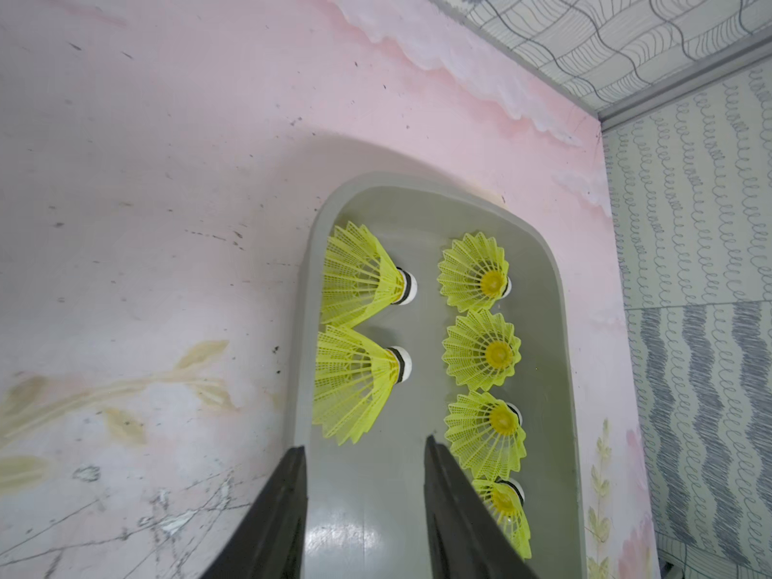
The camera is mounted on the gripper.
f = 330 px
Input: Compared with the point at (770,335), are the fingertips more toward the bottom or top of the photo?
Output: The fingertips are nearer the bottom of the photo than the point at (770,335).
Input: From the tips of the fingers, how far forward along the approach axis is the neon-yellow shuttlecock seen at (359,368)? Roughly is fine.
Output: It's 9 cm.
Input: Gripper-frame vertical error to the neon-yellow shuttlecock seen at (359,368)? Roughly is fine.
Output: It's 4 cm down.
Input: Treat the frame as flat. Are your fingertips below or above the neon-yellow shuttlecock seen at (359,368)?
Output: The fingertips appear below the neon-yellow shuttlecock seen at (359,368) in the frame.
